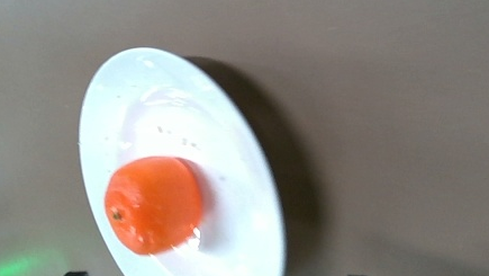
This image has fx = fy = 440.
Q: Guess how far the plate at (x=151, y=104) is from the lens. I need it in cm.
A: Close to 34.6 cm.
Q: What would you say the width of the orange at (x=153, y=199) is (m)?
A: 0.067 m, roughly.
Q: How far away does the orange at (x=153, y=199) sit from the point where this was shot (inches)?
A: 11.8 in.
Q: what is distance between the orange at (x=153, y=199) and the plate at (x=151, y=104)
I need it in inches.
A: My estimate is 3.3 in.
